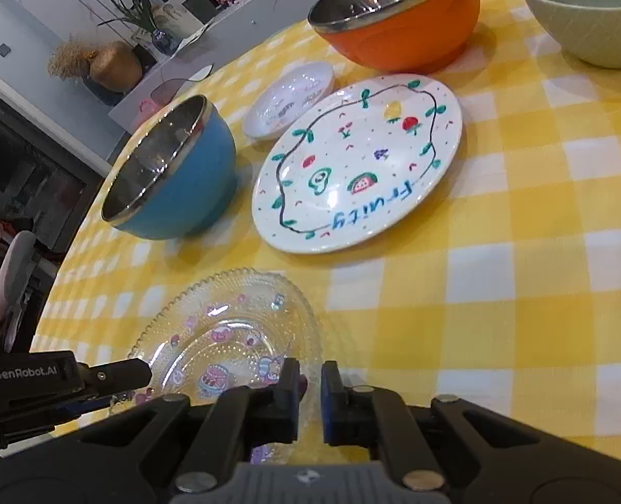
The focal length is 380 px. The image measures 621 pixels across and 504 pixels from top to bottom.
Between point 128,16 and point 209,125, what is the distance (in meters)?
2.022

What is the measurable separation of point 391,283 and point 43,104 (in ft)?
8.804

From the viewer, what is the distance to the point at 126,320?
0.308 metres

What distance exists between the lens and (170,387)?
0.620 feet

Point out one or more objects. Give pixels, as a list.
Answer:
- matte green bowl (596,8)

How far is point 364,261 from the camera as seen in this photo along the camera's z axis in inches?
7.48

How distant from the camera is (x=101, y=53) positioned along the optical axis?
1.853 metres

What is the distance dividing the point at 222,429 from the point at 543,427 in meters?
0.105

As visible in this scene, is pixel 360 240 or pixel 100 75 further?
pixel 100 75

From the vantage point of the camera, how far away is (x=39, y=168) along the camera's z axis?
217.2cm

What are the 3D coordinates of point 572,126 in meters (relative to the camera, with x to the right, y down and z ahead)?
(0.131, -0.065, 0.154)

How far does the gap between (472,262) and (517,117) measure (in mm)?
91

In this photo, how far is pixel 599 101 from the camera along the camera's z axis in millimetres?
150

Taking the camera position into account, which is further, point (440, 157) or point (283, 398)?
point (440, 157)

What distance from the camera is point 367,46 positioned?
216 mm

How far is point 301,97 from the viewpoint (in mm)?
318

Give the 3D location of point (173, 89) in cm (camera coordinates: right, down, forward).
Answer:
(-57.6, -69.9, 147.8)

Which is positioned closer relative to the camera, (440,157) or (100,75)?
(440,157)
